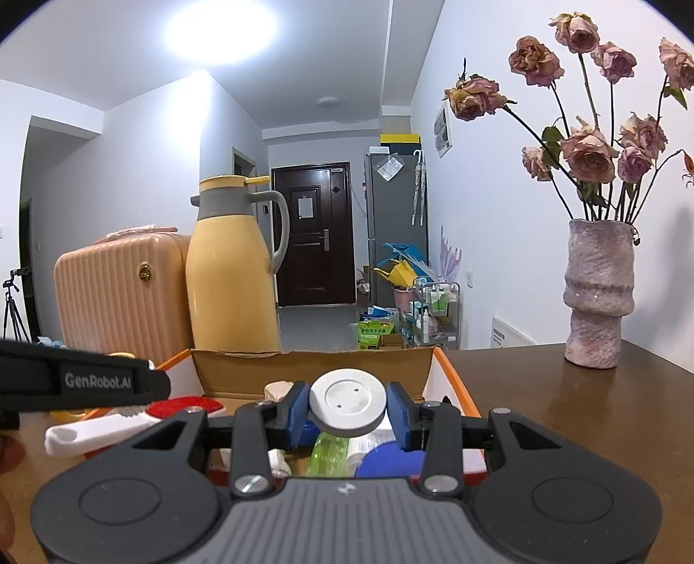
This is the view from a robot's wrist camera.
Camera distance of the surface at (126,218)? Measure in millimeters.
2494
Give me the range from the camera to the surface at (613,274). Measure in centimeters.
37.0
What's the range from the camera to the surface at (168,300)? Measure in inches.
17.4
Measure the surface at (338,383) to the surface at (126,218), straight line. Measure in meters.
3.315
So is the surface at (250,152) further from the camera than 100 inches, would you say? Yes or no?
Yes
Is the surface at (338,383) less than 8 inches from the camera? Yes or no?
Yes
